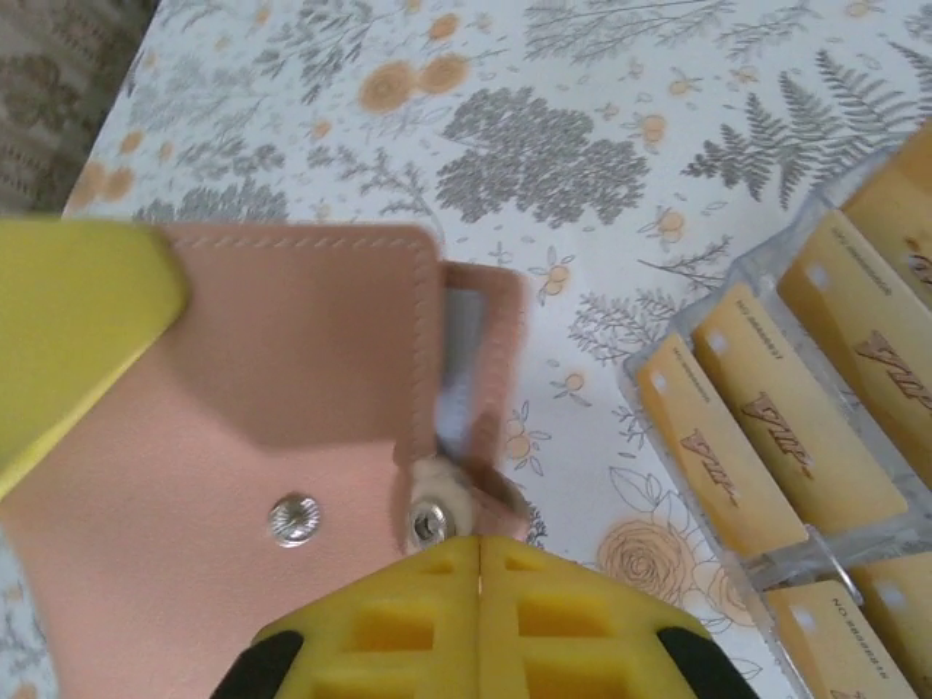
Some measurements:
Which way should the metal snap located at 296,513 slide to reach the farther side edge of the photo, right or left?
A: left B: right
B: right
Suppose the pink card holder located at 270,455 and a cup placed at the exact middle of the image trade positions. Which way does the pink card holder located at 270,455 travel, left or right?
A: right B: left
A: right
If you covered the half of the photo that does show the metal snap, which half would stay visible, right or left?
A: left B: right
B: right
